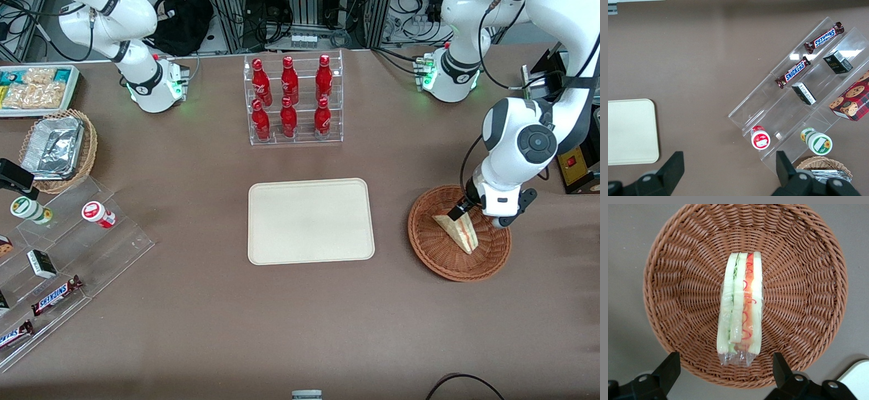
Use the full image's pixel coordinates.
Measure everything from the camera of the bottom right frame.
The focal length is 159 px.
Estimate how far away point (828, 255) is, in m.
0.21
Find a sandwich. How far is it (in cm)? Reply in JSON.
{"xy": [740, 308], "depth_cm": 18.0}
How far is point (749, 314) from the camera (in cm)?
17.9
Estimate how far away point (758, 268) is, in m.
0.21
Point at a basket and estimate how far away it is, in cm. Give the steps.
Position in the image: (669, 277)
Endpoints: (643, 296), (846, 296)
Span in the image = 846 - 643 = 203 px
Physical span ~ 29.0 cm
Depth = focal length * physical span / span in the image = 159 * 29.0 / 203 = 22.7 cm
